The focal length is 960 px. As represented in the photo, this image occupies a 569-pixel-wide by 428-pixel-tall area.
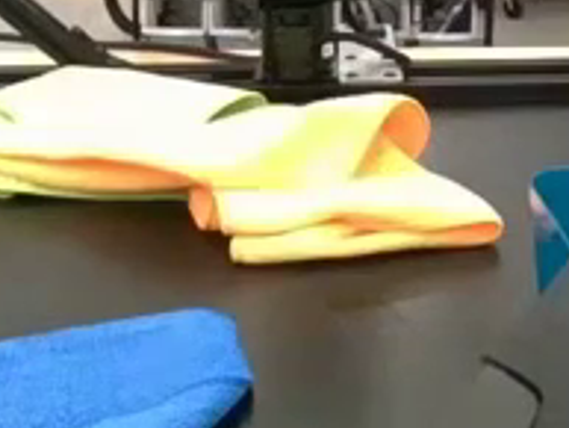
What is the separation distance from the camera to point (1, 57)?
0.842 m

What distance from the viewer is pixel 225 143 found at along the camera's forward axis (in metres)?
0.567

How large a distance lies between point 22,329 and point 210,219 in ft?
0.375

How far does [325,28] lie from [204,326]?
358 millimetres

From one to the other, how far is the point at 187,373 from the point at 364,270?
11.9 centimetres

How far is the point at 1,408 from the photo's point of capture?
1.382ft

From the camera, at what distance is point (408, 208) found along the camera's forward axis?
51.7 cm

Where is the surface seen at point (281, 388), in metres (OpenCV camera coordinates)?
(0.001, 0.072, 0.420)

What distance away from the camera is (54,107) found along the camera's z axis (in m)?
0.696

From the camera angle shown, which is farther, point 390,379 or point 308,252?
point 308,252

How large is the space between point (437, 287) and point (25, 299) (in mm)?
197

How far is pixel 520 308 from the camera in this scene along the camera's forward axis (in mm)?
459

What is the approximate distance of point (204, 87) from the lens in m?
0.707

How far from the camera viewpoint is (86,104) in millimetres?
696

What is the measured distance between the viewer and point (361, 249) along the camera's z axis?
51.4 centimetres

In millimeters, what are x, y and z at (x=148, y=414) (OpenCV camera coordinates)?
(-48, 75, 398)

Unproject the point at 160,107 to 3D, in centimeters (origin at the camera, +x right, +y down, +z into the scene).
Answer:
(-8.0, -7.3, 68.4)

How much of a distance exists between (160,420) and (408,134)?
255 millimetres

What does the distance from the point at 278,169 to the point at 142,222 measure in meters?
0.084
